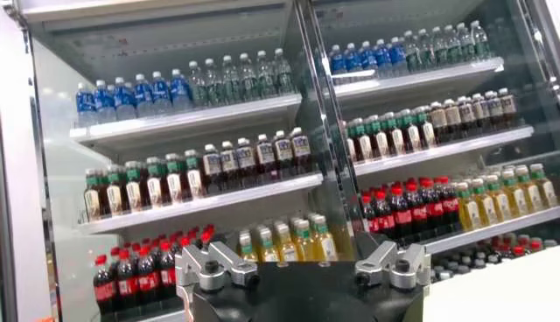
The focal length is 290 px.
Report the depth value at pixel x=370, y=184. In feet, please.
4.6 feet from the camera.
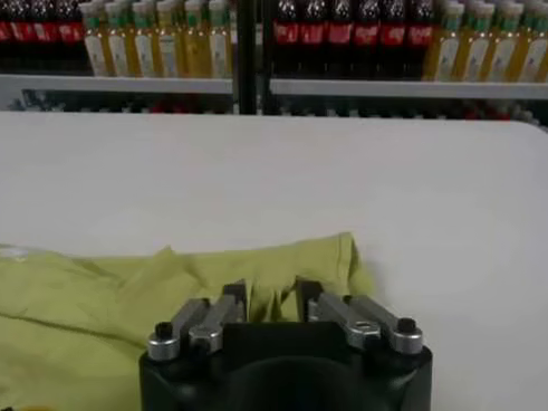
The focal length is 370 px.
Report the depth value at pixel x=229, y=152. In feet, please.
1.6 feet from the camera.
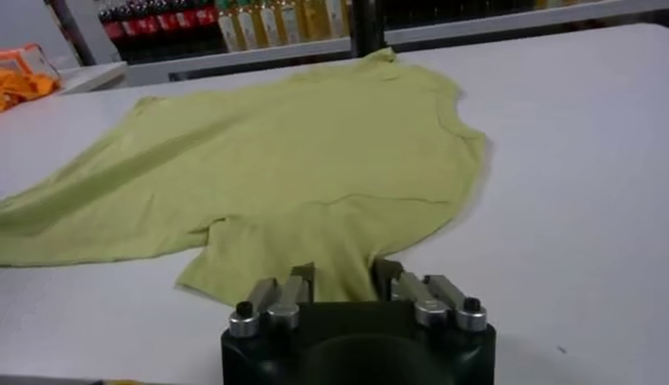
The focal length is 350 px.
Report the depth value at pixel x=258, y=32. In feet, please.
3.7 feet from the camera.
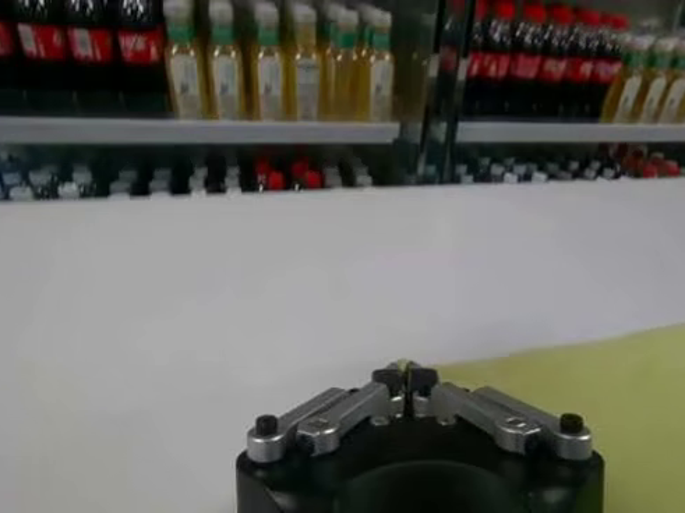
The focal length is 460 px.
Report the depth value at pixel x=465, y=268. In feet, please.
1.1 feet from the camera.
